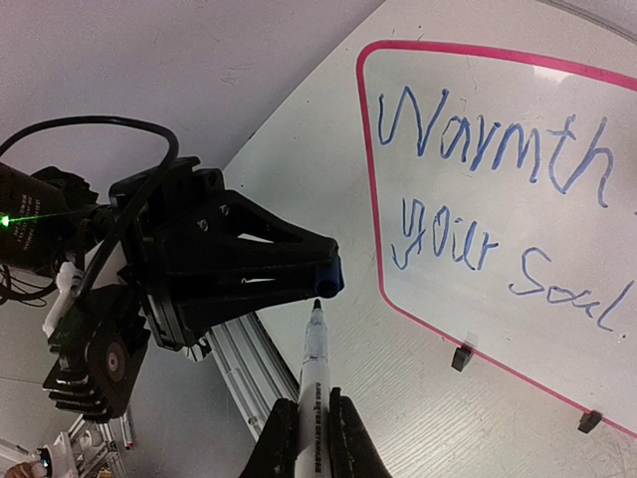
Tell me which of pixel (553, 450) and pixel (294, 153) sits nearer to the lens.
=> pixel (553, 450)
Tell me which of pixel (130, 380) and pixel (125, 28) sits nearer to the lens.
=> pixel (130, 380)
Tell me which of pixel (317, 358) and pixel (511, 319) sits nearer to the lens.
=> pixel (317, 358)
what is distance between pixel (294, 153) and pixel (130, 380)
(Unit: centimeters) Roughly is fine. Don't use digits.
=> fifty centimetres
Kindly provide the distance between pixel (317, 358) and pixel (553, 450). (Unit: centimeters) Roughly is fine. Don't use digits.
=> thirty-three centimetres
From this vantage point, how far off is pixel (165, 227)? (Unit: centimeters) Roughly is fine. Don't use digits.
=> fifteen centimetres
